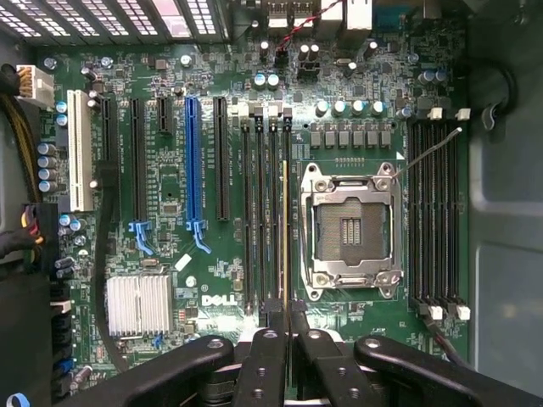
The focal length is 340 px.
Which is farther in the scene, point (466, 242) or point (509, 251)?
point (466, 242)

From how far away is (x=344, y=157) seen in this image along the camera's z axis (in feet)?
0.823

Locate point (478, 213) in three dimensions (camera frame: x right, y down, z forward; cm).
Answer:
(15.5, 0.4, 24.7)

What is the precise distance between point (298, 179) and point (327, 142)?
0.112 ft

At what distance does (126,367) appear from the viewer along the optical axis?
25.0 cm

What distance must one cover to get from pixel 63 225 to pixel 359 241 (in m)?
0.219

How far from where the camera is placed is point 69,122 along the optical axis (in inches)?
9.15

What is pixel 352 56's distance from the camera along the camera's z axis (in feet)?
0.819

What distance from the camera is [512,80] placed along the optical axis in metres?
0.208

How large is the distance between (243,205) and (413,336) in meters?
0.165

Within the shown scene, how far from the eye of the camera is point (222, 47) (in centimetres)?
24.8

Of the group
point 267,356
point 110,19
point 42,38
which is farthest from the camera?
point 42,38

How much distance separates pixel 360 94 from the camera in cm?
25.0

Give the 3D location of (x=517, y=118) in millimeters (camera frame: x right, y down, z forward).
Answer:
(157, -57, 211)

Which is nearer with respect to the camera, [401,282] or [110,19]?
[110,19]

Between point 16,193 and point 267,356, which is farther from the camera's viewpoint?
point 16,193

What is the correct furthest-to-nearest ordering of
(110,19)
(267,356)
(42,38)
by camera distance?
(42,38) → (110,19) → (267,356)

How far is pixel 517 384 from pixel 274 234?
186mm

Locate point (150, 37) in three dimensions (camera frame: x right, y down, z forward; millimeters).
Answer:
(-86, -123, 239)

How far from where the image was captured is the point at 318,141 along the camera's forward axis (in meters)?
0.244

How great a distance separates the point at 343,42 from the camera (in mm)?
240

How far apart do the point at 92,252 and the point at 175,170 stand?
0.290ft

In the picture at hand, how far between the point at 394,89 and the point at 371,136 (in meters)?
0.042
